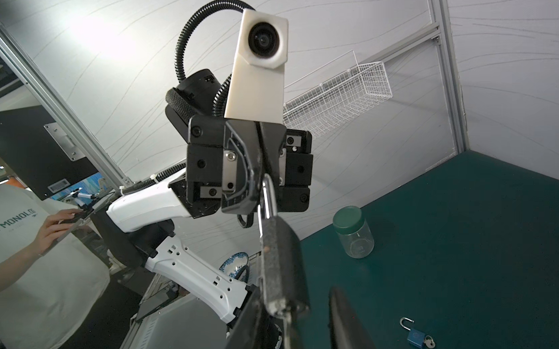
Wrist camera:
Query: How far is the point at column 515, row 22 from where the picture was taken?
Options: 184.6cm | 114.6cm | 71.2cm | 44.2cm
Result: 44.2cm
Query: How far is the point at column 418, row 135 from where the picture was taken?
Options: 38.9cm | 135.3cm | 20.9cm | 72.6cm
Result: 72.6cm
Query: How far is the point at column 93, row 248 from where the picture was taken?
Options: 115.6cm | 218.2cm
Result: 115.6cm
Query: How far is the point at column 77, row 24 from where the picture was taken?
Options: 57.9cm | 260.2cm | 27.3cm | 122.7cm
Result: 57.9cm
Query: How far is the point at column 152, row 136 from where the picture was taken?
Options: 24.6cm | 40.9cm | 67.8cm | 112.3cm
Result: 67.8cm
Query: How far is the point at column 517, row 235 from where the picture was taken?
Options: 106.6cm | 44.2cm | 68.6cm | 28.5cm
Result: 44.2cm
